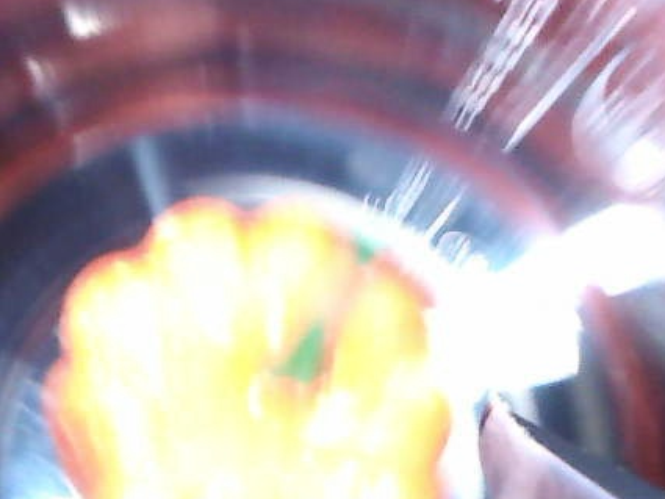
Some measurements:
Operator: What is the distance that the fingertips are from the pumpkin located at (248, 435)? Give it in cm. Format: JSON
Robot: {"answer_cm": 1.6}
